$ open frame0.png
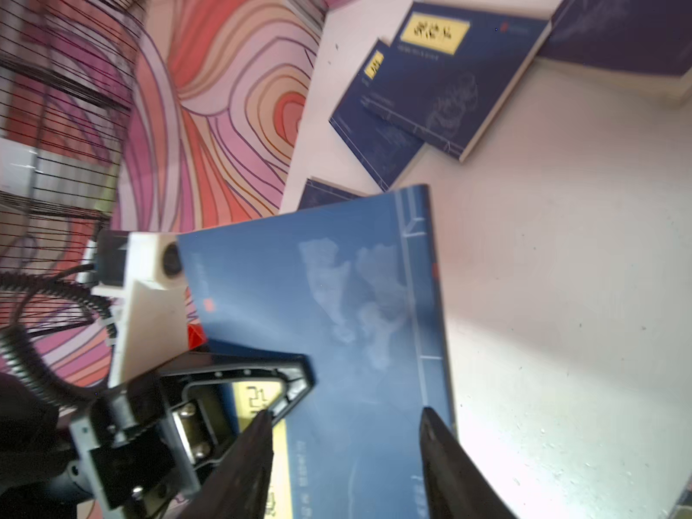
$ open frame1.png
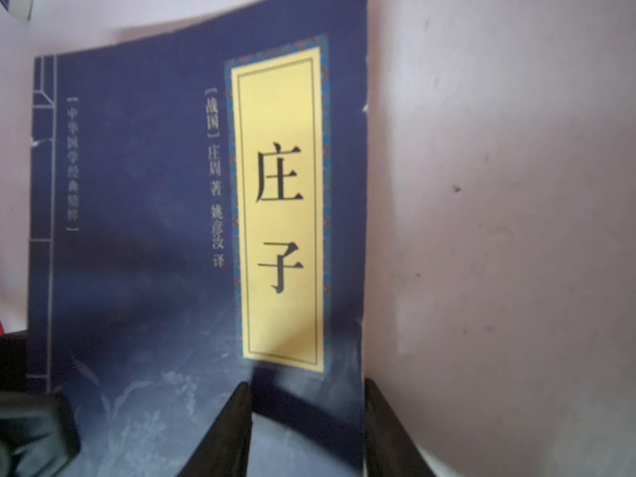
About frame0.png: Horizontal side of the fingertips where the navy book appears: right
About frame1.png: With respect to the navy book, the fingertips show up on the right side of the frame.
